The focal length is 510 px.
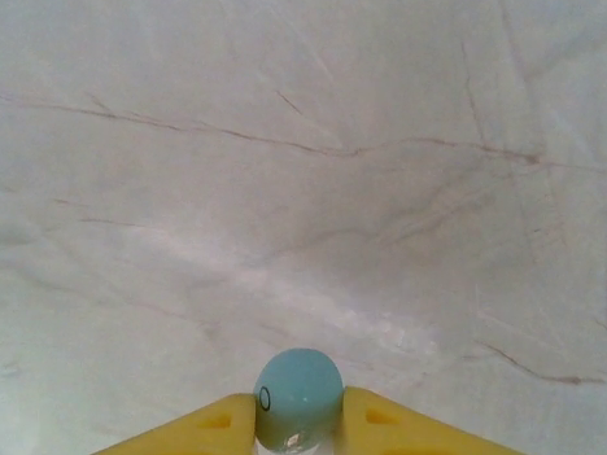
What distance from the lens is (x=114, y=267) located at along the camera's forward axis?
13.6 cm

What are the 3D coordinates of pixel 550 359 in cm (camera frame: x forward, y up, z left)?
(11.9, -3.1, -5.7)

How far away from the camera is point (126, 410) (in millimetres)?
153

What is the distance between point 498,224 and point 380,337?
3.9cm

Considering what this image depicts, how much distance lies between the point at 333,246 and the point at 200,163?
0.037m

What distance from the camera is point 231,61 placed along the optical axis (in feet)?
0.364

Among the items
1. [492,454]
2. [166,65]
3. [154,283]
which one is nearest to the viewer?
[492,454]

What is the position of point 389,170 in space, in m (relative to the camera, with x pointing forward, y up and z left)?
(0.112, 0.012, -0.019)

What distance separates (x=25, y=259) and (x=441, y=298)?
0.113m

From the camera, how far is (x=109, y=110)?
12.1 centimetres

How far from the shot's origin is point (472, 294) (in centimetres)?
11.7

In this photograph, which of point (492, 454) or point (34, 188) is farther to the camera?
point (34, 188)

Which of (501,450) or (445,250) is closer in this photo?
(501,450)

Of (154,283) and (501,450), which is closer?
(501,450)

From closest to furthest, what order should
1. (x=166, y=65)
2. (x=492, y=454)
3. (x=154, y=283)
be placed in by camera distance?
1. (x=492, y=454)
2. (x=166, y=65)
3. (x=154, y=283)

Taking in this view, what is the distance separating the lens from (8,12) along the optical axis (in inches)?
4.64

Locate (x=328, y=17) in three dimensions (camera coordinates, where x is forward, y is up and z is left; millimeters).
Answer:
(104, 43, -5)

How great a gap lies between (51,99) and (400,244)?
0.091 meters

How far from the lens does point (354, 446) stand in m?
0.070

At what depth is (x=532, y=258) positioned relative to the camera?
112 millimetres

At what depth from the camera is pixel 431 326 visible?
122mm

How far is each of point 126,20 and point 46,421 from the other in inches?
5.06
